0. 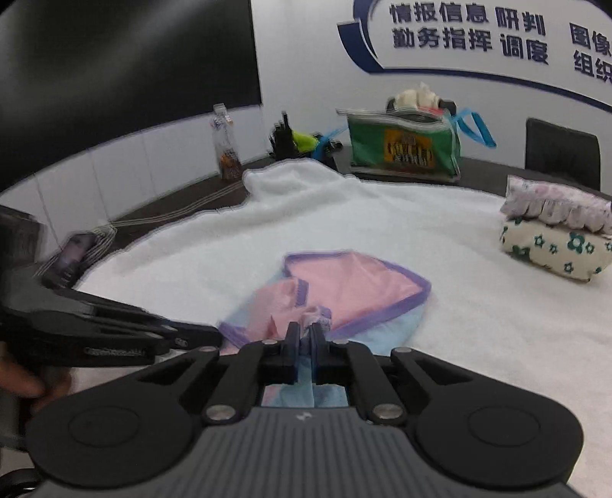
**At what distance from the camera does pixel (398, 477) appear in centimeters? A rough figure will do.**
About 4 cm

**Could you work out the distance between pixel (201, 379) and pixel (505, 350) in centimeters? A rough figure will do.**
About 18 cm

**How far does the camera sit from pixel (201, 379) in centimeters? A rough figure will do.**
About 7 cm

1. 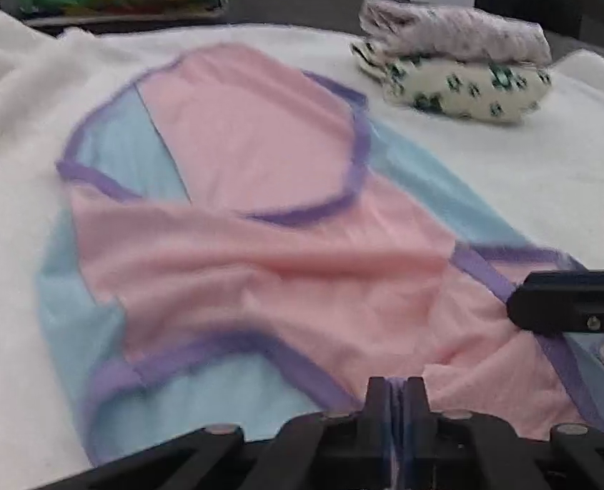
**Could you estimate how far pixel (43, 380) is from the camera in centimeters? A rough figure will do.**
About 19 cm

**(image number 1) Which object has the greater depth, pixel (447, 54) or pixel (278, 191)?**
Pixel (447, 54)

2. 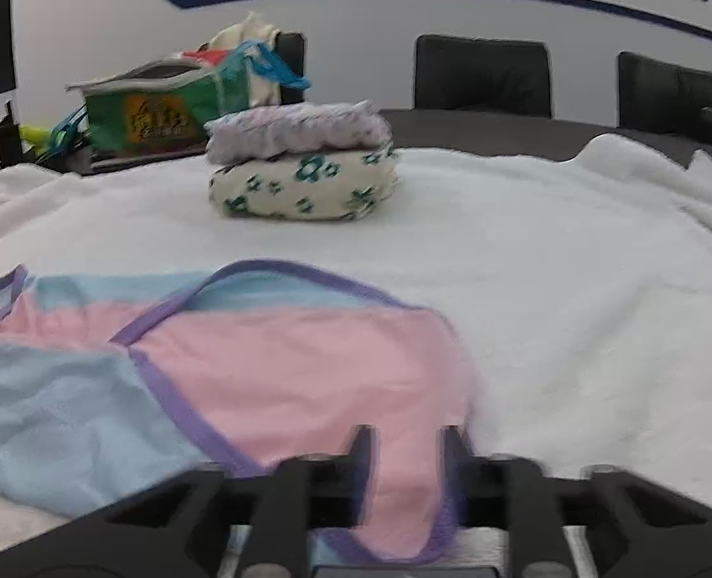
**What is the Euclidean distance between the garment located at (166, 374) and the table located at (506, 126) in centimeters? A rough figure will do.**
About 82 cm

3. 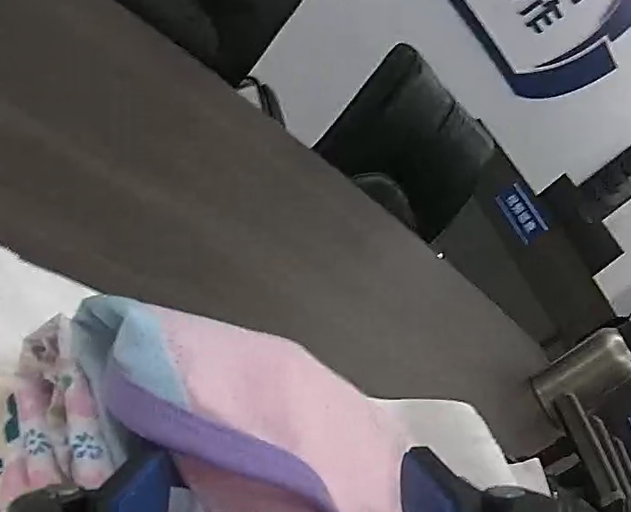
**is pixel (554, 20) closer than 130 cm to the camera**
No

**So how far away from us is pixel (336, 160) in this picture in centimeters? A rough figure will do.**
About 148 cm

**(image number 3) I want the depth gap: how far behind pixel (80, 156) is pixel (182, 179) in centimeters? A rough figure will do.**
About 11 cm

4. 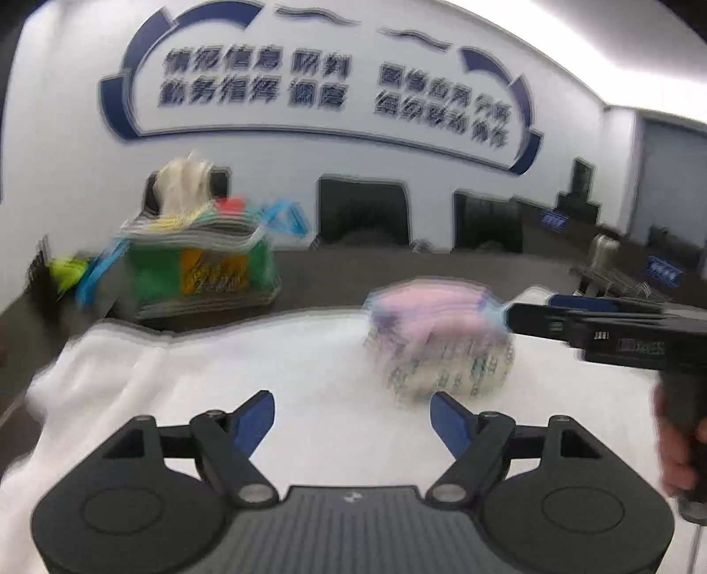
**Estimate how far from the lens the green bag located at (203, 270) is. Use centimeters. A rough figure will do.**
About 52 cm

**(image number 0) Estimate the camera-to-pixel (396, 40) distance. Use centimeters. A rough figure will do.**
About 132 cm

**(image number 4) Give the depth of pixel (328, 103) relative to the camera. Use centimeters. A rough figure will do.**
About 204 cm

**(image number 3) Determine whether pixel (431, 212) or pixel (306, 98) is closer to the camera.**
Pixel (431, 212)

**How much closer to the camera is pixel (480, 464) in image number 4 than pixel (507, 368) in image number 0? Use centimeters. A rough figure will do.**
7 cm

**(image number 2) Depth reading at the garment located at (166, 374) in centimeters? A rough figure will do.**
About 24 cm

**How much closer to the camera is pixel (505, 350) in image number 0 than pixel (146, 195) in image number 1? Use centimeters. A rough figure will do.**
15 cm

